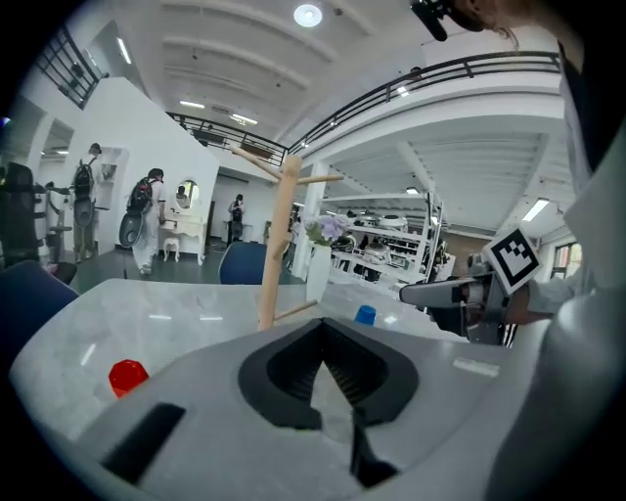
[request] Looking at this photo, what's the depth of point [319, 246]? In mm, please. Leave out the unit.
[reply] 514
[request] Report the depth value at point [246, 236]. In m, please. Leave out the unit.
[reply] 5.097
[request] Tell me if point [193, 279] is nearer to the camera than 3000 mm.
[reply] yes
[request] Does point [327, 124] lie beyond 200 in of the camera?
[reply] no
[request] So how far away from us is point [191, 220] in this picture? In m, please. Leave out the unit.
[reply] 2.136
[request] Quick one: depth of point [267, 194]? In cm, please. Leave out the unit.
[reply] 520.5
